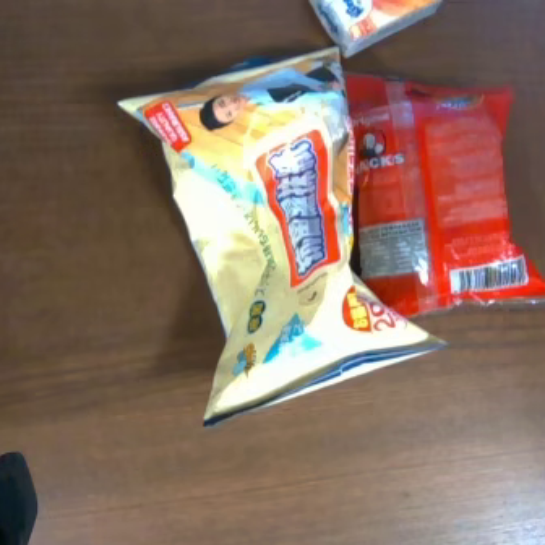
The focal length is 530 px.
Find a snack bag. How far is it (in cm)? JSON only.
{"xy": [253, 130], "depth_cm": 28.5}
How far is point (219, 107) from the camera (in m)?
0.28
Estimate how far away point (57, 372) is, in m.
0.31
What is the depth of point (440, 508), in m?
0.33
